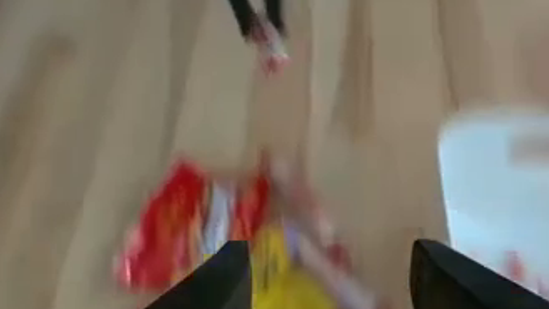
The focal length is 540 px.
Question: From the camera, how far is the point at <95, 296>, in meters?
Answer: Roughly 0.293 m from the viewpoint.

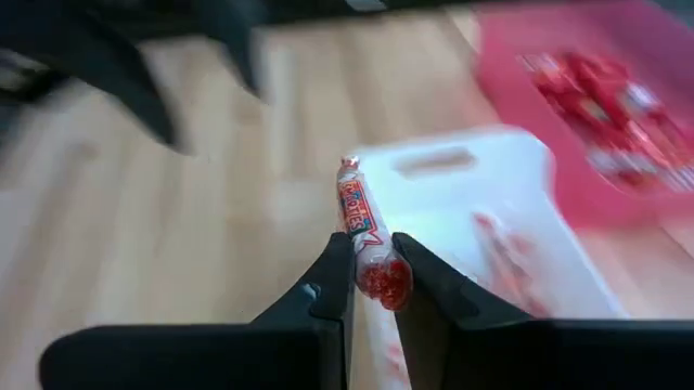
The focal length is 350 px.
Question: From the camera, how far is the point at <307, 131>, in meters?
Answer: Roughly 0.372 m from the viewpoint.

